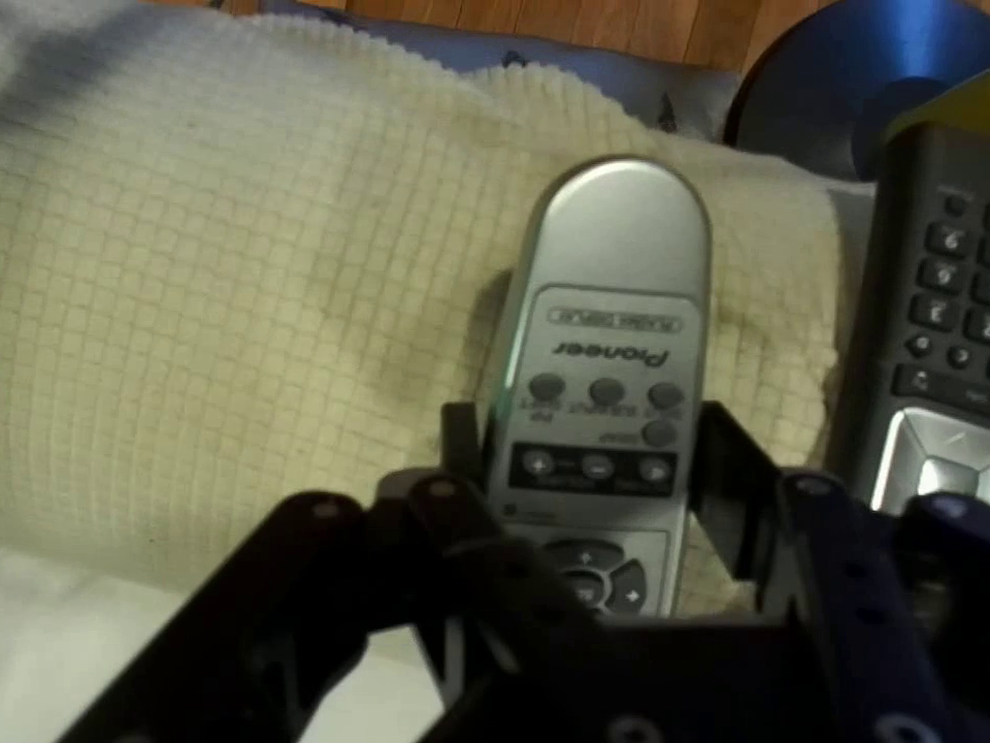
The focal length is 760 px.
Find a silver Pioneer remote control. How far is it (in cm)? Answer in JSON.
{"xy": [596, 362], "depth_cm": 16.0}
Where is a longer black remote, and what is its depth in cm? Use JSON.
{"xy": [982, 202], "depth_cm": 20.7}
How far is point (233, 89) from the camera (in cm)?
23.7
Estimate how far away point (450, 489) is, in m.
0.125
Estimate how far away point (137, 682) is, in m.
0.084
